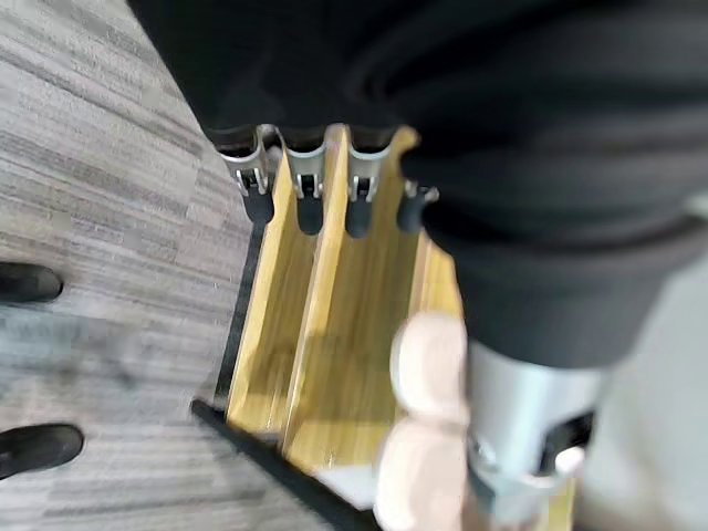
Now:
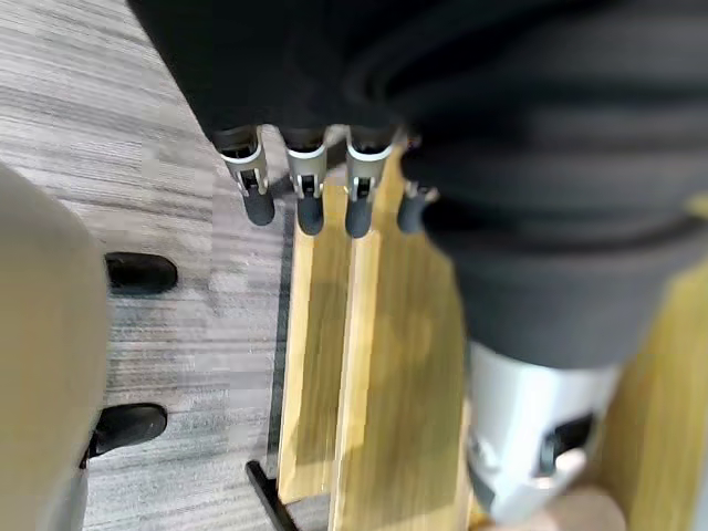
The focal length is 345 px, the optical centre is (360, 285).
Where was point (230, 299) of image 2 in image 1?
[205, 233]
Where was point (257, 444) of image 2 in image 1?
[205, 383]
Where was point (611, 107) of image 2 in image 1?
on the gripper
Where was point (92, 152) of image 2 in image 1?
[107, 71]
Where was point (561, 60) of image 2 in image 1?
on the gripper
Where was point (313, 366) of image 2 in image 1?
[277, 300]
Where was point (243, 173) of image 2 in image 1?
on the gripper
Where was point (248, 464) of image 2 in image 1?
[193, 402]
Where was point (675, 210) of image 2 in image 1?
on the gripper
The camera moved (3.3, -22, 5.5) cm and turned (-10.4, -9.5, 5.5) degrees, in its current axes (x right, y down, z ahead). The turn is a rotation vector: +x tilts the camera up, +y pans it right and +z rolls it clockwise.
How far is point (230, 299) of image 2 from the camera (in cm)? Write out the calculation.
Same point in image 1: (205, 233)
Lens distortion: small
With the camera's turn undone = (205, 233) rotated by (10.4, 9.5, -5.5) degrees = (258, 184)
Parallax in y = 184 - 299 = -115 px
Pixels from centre = 184 - 285 = -101 px
Depth = (focal length * move down - pixels from centre * move ahead) / parallax = (345 * (-22) - (-101) * 5.5) / (-115) = (-7590 - (-555.5)) / (-115) = -7034.5 / (-115) = 61.2 cm
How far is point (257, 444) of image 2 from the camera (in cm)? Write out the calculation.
Same point in image 1: (205, 383)
Lens distortion: small
With the camera's turn undone = (205, 383) rotated by (10.4, 9.5, -5.5) degrees = (280, 325)
Parallax in y = 325 - 444 = -119 px
Pixels from centre = 325 - 285 = 40 px
Depth = (focal length * move down - pixels from centre * move ahead) / parallax = (345 * (-22) - 40 * 5.5) / (-119) = (-7590 - 220) / (-119) = -7810 / (-119) = 65.6 cm
